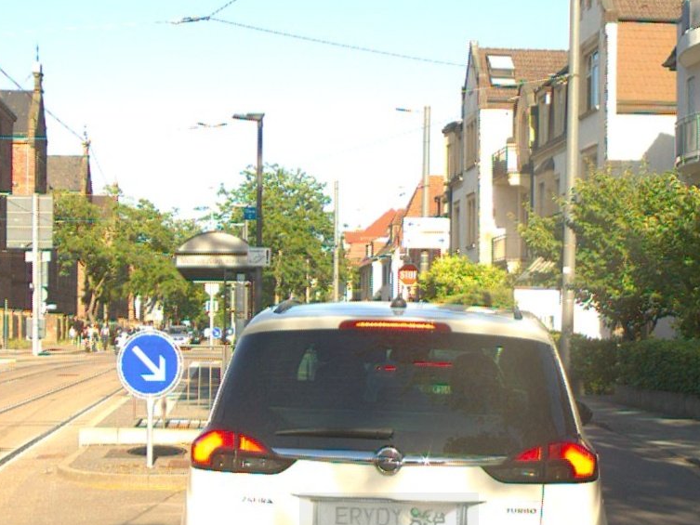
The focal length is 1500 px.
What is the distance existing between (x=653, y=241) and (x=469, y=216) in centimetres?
4012

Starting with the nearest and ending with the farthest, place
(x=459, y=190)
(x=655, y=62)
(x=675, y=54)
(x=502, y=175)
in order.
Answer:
(x=675, y=54)
(x=655, y=62)
(x=502, y=175)
(x=459, y=190)

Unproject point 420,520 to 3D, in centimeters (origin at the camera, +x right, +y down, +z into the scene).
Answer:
(27, 96, 579)

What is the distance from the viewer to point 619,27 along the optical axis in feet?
165

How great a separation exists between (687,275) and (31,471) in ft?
54.1

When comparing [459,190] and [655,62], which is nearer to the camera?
[655,62]

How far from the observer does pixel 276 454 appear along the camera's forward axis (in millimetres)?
5884

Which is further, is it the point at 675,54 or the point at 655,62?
the point at 655,62

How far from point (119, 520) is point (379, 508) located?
6.32 metres

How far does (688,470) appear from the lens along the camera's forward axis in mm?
17447

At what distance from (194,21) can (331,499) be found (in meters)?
16.1

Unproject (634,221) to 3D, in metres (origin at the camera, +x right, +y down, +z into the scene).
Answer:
(5.86, -0.80, 31.08)

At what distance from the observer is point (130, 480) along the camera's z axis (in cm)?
1439

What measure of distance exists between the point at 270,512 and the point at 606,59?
45962 mm

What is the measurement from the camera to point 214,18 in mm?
21224

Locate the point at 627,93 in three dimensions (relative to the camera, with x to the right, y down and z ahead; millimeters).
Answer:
(9231, -5343, 50286)

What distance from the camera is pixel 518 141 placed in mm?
67044

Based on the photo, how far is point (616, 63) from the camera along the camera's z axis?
50.3 m

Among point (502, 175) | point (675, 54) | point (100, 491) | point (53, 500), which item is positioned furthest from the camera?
point (502, 175)

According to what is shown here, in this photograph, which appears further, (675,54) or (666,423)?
(675,54)

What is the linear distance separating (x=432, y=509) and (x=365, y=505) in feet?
0.84

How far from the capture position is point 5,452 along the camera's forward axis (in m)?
18.4

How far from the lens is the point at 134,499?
1319 cm
